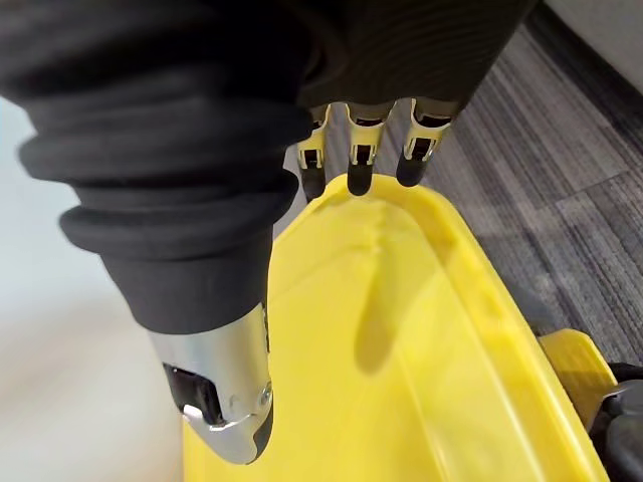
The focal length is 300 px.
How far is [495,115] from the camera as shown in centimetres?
60.1

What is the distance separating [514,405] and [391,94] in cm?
12.7

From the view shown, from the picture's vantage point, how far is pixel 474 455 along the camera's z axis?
133 mm

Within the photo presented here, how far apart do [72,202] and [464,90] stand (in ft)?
1.177

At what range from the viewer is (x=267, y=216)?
0.054m

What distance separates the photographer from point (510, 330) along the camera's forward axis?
12.9 centimetres

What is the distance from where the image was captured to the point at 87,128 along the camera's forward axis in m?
0.043

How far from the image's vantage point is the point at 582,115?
0.523 m

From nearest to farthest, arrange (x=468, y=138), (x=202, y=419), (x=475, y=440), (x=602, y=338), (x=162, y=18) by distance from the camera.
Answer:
(x=162, y=18)
(x=202, y=419)
(x=475, y=440)
(x=602, y=338)
(x=468, y=138)

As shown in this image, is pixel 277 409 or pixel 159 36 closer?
pixel 159 36

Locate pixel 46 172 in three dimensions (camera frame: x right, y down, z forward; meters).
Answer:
(-0.041, -0.012, 0.047)

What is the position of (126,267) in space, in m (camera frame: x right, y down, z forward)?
(-0.032, 0.003, 0.052)

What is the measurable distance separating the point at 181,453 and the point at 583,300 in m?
0.571

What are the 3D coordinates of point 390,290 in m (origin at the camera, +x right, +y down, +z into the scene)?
(0.045, 0.023, 0.181)

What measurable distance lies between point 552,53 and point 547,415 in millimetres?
728

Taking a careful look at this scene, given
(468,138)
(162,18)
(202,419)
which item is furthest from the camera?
(468,138)

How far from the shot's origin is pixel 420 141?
13.5cm

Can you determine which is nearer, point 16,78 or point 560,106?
point 16,78

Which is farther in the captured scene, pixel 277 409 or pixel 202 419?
pixel 277 409

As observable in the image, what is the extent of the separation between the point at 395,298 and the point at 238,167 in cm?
14.9

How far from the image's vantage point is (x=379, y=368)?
177mm

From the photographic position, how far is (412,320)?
0.169m

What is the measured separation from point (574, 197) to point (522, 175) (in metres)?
0.086
